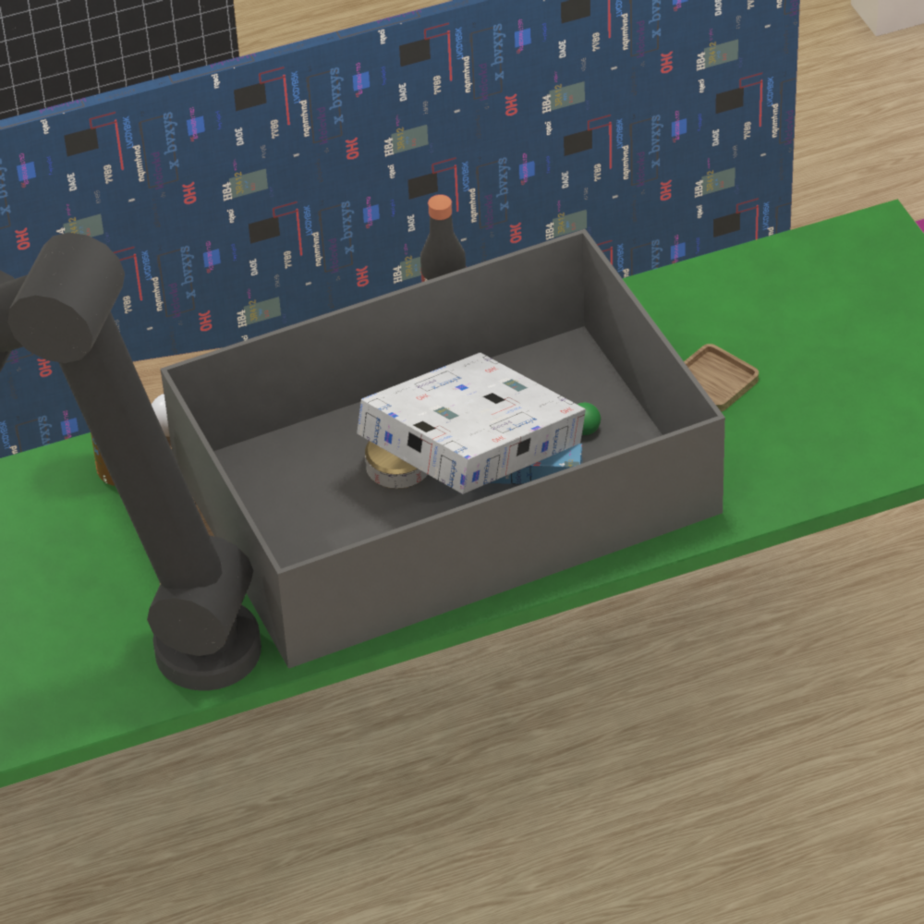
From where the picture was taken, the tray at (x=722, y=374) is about 4.44 meters away.
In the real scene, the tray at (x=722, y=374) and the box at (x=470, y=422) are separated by 0.41 meters, point to point.
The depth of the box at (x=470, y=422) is 4.21 meters.
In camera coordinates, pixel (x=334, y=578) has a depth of 4.03 meters.
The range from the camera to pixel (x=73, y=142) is 4.54 meters.
